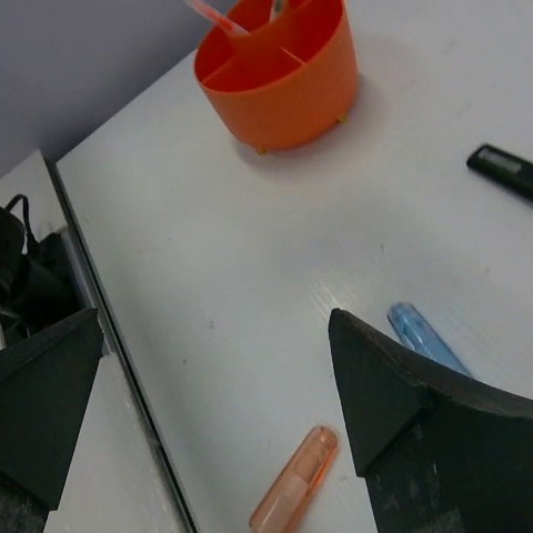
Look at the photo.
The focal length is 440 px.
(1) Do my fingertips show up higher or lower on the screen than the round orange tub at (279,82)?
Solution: lower
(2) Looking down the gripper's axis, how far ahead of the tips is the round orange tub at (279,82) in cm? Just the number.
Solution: 26.8
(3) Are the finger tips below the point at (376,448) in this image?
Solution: no
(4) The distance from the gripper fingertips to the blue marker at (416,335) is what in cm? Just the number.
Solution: 20.5
